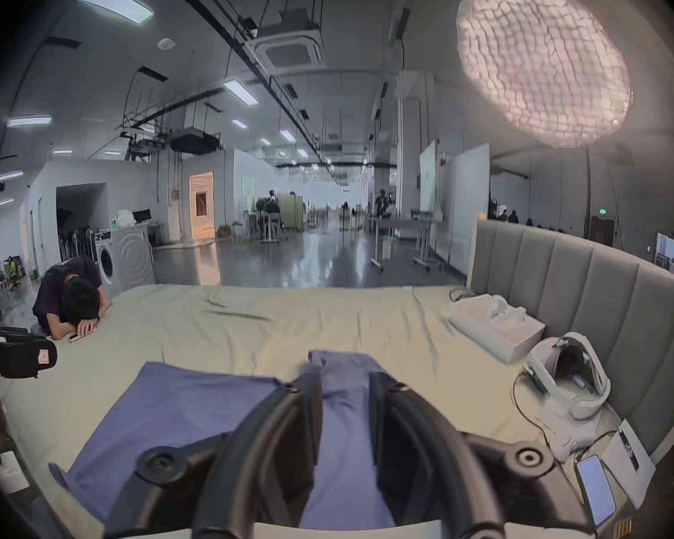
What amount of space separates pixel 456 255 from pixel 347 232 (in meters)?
3.82

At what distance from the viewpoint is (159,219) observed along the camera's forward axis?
19.179 ft

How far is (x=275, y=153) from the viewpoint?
7.22m

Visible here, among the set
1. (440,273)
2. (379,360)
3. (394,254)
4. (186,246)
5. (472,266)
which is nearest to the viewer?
(379,360)

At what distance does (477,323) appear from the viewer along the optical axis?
579mm

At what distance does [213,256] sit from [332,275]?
2932 mm

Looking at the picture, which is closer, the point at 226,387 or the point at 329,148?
the point at 226,387

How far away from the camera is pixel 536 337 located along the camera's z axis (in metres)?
0.48

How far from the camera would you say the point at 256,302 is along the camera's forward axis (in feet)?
2.88

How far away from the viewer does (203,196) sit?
6758mm

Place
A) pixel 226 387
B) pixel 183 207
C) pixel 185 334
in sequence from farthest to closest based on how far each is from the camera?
pixel 183 207 > pixel 185 334 > pixel 226 387

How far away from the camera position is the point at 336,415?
1.196 feet

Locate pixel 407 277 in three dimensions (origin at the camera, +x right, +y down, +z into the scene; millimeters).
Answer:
(943, 109, 2920)

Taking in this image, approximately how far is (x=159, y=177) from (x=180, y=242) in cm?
243.0

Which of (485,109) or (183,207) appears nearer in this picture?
(485,109)

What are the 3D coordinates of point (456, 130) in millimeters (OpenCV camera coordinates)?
(3503, -4206, 5239)

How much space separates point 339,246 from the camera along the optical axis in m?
4.89

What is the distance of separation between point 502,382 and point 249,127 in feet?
28.11

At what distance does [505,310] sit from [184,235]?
8606 mm

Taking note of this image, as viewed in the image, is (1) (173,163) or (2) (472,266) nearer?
(2) (472,266)

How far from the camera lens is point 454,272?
3.18 m

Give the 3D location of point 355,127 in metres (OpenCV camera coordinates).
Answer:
(0.607, -5.016, 6.880)

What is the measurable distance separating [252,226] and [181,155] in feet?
13.39
